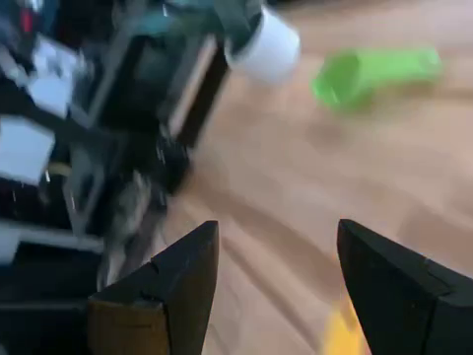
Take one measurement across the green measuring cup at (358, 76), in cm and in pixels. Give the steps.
Physical span ~ 13.1 cm
Edge pixels: (313, 92), (436, 51)
Span in pixels = sqrt((436 - 313)**2 + (92 - 51)**2) = 130 px
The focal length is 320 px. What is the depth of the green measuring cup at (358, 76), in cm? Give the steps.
Distance from the camera = focal length * physical span / span in pixels = 320 * 13.1 / 130 = 32.2 cm
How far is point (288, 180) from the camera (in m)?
0.420
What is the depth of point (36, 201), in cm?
315.9
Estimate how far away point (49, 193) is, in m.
3.218
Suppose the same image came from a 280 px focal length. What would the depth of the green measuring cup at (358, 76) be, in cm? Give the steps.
Distance from the camera = focal length * physical span / span in pixels = 280 * 13.1 / 130 = 28.2 cm
